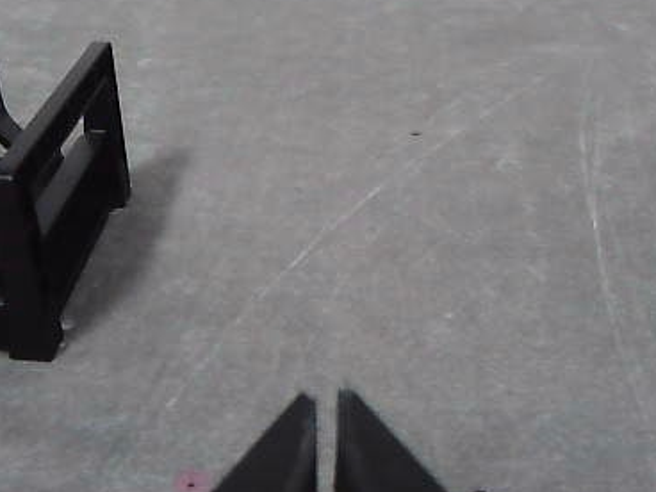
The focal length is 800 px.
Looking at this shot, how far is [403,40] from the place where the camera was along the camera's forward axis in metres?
0.568

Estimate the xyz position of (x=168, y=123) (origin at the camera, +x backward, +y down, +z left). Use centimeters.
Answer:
(-45.1, -6.9, 9.0)

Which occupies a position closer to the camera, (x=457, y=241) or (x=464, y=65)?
(x=457, y=241)

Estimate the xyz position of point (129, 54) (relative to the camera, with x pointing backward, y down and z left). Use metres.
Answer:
(-0.533, -0.128, 0.132)

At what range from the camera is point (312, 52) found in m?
0.544

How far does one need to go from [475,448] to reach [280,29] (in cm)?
39.3

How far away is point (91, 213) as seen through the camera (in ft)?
1.146

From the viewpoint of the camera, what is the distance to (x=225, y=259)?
348 millimetres

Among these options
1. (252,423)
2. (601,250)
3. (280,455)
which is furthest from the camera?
(601,250)

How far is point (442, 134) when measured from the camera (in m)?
0.449

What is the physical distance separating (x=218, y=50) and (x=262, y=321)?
28.4cm

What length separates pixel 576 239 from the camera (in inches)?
14.48

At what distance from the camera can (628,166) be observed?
42.5cm

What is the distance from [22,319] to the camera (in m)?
0.286

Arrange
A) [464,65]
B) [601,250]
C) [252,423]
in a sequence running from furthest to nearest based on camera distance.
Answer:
1. [464,65]
2. [601,250]
3. [252,423]

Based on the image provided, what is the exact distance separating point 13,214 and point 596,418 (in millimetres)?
207

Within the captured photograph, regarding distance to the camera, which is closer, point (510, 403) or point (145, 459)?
point (145, 459)

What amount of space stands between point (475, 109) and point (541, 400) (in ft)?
0.769

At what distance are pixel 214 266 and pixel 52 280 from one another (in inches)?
2.85

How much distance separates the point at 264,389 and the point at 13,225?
101 millimetres

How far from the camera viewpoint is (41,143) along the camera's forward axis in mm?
276

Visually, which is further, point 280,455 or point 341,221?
point 341,221

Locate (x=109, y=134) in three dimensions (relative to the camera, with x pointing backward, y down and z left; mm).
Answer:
(-361, -50, 99)
